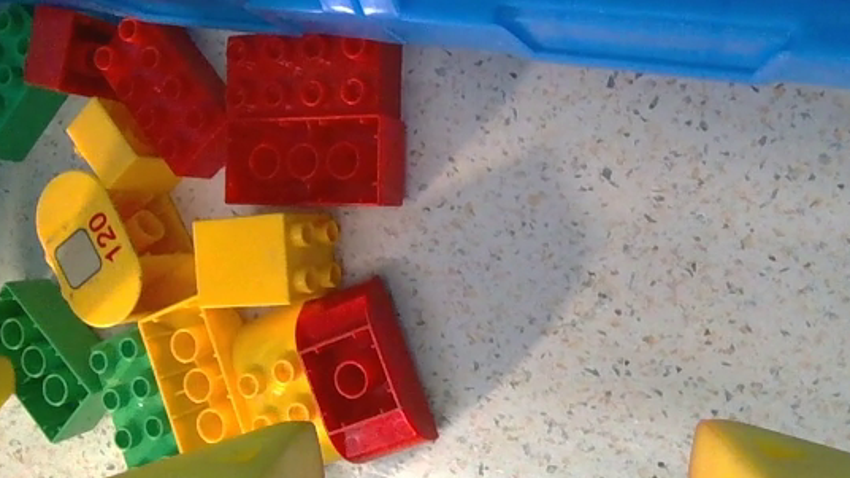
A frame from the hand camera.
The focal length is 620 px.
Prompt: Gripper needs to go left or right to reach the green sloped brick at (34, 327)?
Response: Left

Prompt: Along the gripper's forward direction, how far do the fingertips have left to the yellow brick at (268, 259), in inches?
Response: About 4.6 inches

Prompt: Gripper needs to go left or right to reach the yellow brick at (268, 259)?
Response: Left

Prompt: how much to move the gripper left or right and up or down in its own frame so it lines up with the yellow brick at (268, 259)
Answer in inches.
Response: Left: 3.1 inches and down: 1.3 inches

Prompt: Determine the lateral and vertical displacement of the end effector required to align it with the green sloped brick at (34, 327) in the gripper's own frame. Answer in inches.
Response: Left: 7.7 inches and down: 3.2 inches

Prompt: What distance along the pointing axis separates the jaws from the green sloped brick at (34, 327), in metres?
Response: About 0.144 metres

